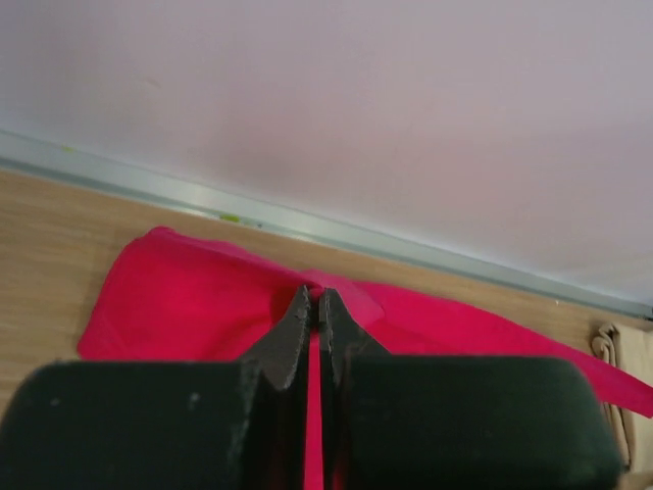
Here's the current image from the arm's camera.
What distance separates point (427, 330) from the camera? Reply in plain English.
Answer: Point (427, 330) sits 43.3cm from the camera.
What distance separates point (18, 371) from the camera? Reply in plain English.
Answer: Point (18, 371) sits 27.3cm from the camera.
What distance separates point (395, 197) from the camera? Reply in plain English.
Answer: Point (395, 197) sits 39.8cm from the camera.
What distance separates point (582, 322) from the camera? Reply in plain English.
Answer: Point (582, 322) sits 63.3cm from the camera.
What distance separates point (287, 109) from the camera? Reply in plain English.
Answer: Point (287, 109) sits 27.9cm from the camera.
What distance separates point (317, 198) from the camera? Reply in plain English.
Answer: Point (317, 198) sits 40.8cm from the camera.
